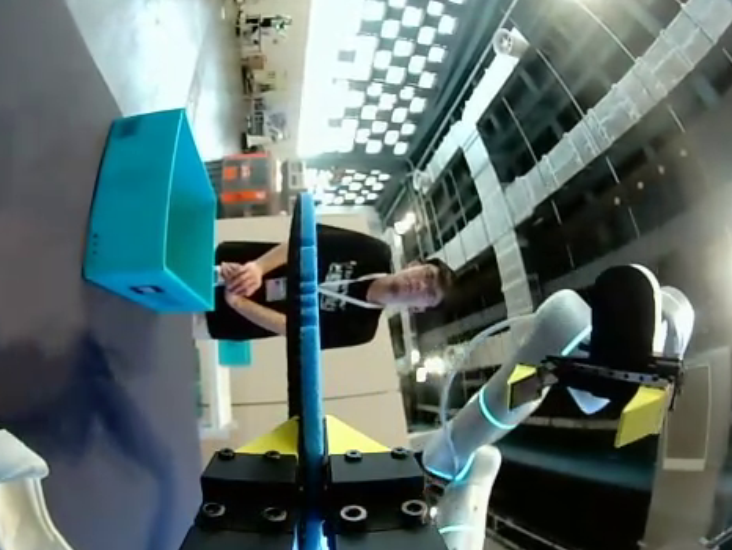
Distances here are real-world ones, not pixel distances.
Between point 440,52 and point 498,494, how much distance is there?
787.6cm

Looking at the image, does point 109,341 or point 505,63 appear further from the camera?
point 505,63

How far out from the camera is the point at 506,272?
4.799m

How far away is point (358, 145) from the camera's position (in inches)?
284.10

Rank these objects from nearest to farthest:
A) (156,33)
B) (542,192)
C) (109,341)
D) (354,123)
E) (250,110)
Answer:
(109,341)
(156,33)
(542,192)
(250,110)
(354,123)

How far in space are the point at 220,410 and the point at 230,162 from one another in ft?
11.821

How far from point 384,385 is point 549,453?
3317mm

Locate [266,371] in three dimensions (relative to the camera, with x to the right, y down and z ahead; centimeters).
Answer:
(-67.6, 66.7, 214.5)

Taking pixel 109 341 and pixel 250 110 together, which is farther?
pixel 250 110

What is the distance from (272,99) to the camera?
19.289 feet

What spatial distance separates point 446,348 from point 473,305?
3.441ft

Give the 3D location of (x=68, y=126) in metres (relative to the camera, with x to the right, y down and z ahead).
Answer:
(-0.395, -0.217, 0.284)

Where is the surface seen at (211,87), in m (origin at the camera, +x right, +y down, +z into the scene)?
(-2.026, -2.657, 3.712)

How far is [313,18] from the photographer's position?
4376 millimetres

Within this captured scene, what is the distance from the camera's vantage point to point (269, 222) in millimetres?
2756

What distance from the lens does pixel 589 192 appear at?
357.4 cm

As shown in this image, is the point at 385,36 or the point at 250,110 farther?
the point at 250,110

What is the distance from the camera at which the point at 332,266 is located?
128.3 centimetres

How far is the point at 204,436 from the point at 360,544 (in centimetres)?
179.1

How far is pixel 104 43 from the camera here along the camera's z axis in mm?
1148

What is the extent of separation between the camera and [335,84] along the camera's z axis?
18.995ft

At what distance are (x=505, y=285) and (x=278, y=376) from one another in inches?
152.67

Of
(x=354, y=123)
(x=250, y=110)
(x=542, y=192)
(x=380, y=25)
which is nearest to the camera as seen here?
(x=542, y=192)
